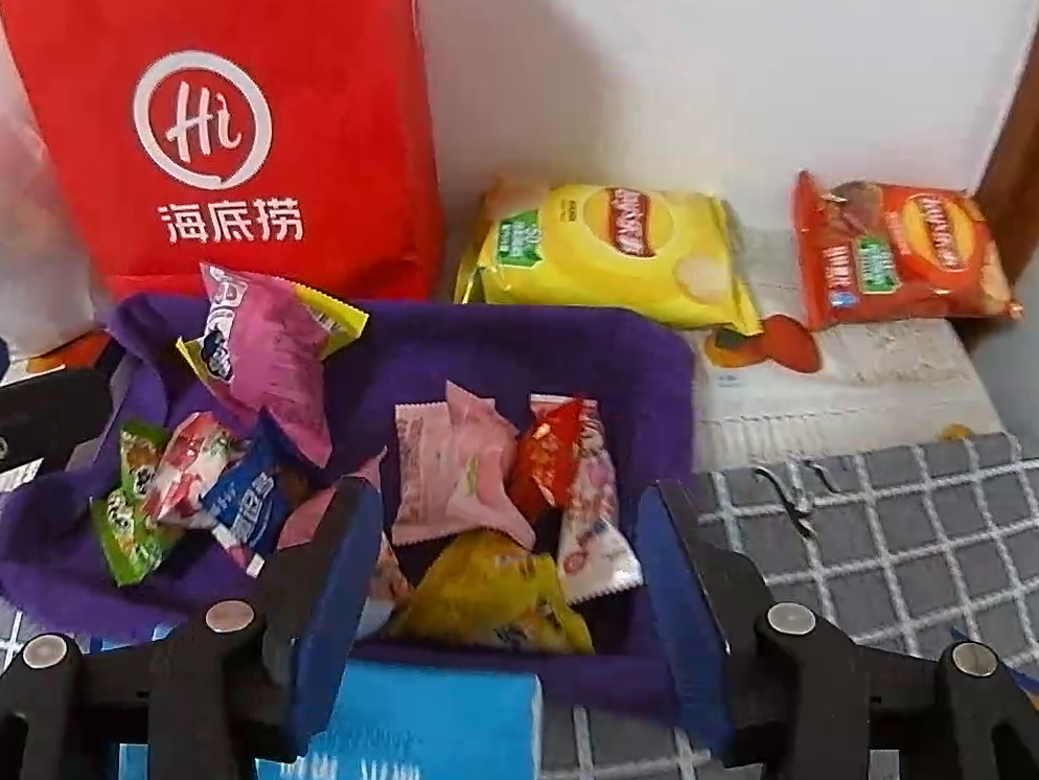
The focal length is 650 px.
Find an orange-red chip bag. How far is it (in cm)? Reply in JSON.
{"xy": [906, 257], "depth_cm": 39.6}
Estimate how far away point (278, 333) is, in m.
0.32
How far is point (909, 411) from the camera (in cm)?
35.0
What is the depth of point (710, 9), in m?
0.36
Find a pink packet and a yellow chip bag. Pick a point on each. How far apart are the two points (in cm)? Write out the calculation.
Pink packet: pixel (269, 357), depth ~ 31.5 cm
Yellow chip bag: pixel (603, 247), depth ~ 39.4 cm
Gap across the image ~ 19.2 cm
Depth gap = 39.4 - 31.5 = 7.9 cm
Distance = sqrt(gap across the image**2 + depth gap**2) = sqrt(19.2**2 + 7.9**2) = 20.8 cm
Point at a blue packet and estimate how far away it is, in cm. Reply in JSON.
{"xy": [248, 498], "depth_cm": 26.7}
